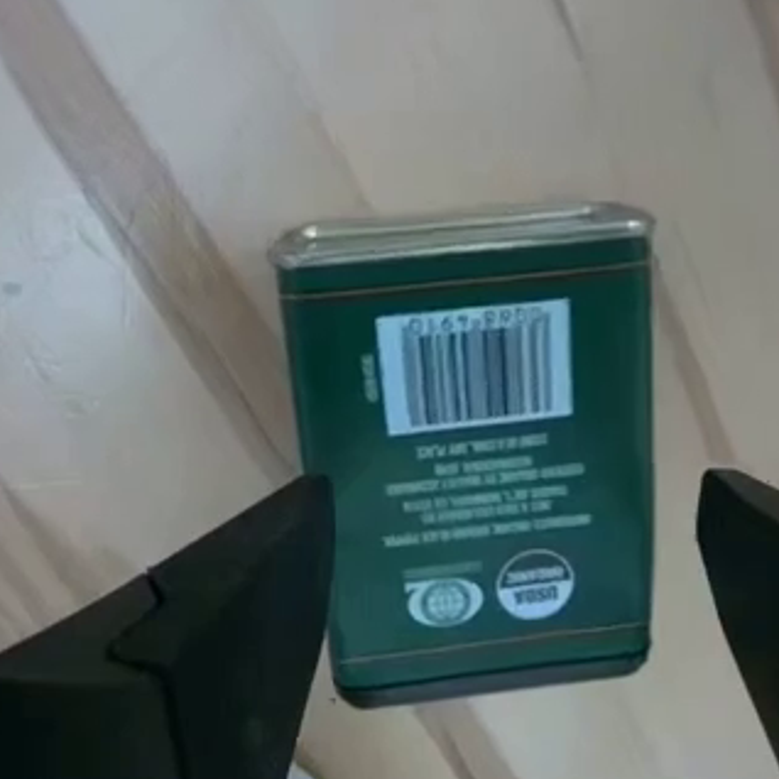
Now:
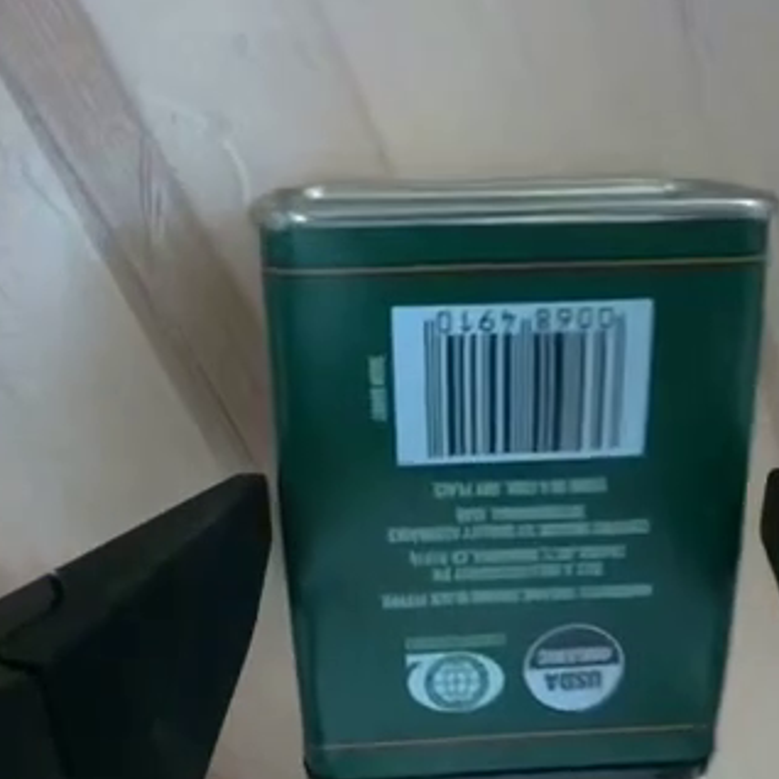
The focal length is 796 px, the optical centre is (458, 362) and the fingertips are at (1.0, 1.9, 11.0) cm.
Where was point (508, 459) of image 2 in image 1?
[471, 424]
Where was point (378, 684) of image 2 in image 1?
[385, 608]
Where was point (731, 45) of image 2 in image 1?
[622, 93]
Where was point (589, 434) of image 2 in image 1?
[529, 402]
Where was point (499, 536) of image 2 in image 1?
[470, 485]
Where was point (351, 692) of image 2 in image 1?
[364, 615]
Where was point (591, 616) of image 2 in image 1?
[545, 542]
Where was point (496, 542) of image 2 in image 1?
[467, 489]
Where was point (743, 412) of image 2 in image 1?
[644, 378]
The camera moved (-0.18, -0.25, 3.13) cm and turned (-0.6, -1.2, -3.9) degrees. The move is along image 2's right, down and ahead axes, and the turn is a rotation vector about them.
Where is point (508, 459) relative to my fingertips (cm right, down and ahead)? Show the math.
In image 1: (471, 424)
Lens distortion: small
Without the rotation = (471, 424) rotated by (0.6, 1.2, 3.9) degrees = (484, 417)
Parallax in y = 417 − 459 = -42 px
Pixels from centre = 417 − 362 = 55 px
Depth = (focal length × move down − pixels from centre × move ahead) ÷ parallax = (796 × (-0.25) − 55 × 3.13) ÷ (-42) = (-199 − 172.15) ÷ (-42) = -371.15 ÷ (-42) = 8.8 cm
Right of the camera = (x − centre x) × depth ÷ focal length = (508 − 458) × 8.8 ÷ 796 = 0.6 cm
Down from the camera = (y − centre y) × depth ÷ focal length = (459 − 362) × 8.8 ÷ 796 = 1.1 cm
Offset = (right, down, depth) − fingertips = (0.6, 1.1, 8.8) − (1.0, 1.9, 11.0) = (-0.4, -0.8, -2.2) cm
Between the fingers? maybe
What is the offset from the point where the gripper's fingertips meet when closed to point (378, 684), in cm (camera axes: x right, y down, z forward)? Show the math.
In image 1: (385, 608)
Lens distortion: small
Without the rotation = (385, 608) rotated by (0.6, 1.2, 3.9) degrees = (386, 594)
Parallax in y = 594 − 684 = -90 px
Pixels from centre = 594 − 362 = 232 px
Depth = (focal length × move down − pixels from centre × move ahead) ÷ parallax = (796 × (-0.25) − 232 × 3.13) ÷ (-90) = (-199 − 726.16) ÷ (-90) = -925.16 ÷ (-90) = 10.3 cm
Right of the camera = (x − centre x) × depth ÷ focal length = (378 − 458) × 10.3 ÷ 796 = -1.0 cm
Down from the camera = (y − centre y) × depth ÷ focal length = (684 − 362) × 10.3 ÷ 796 = 4.2 cm
Offset = (right, down, depth) − fingertips = (-1.0, 4.2, 10.3) − (1.0, 1.9, 11.0) = (-2.0, 2.3, -0.7) cm
Between the fingers? no
